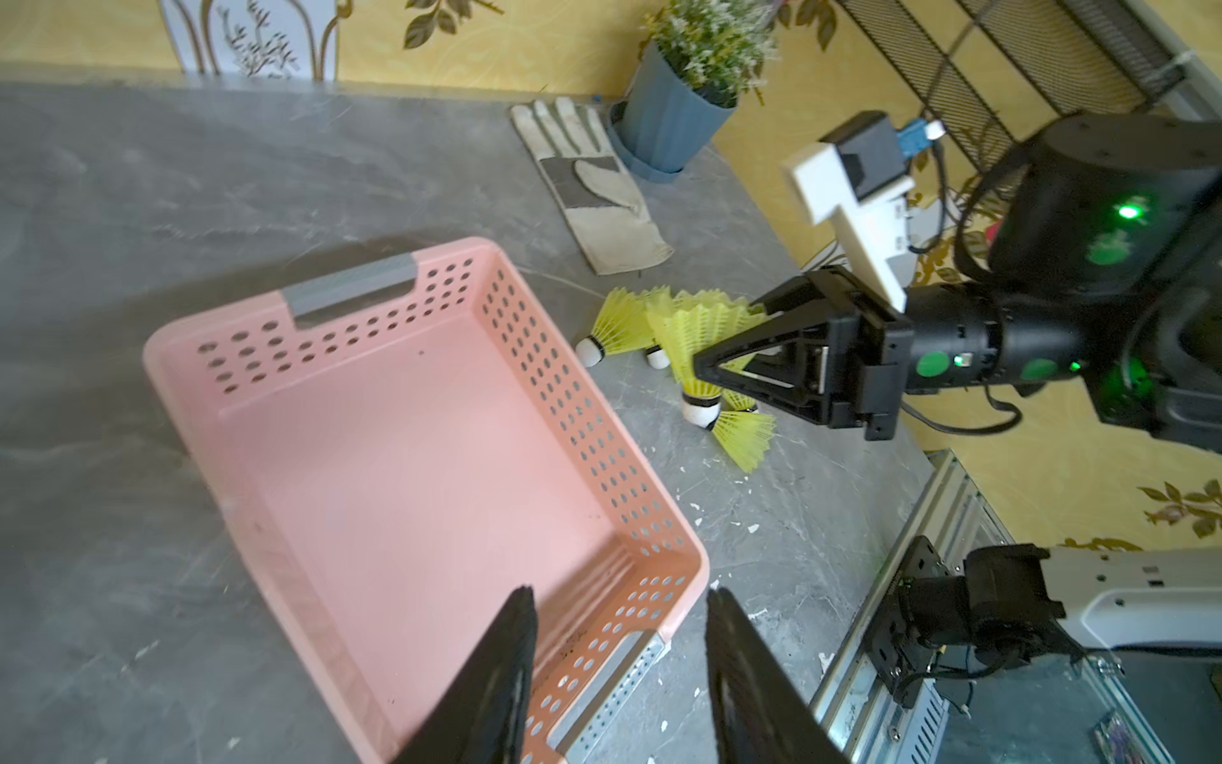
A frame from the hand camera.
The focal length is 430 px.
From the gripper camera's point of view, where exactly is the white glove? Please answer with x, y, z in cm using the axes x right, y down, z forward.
(-2.3, -20.9, 53.9)

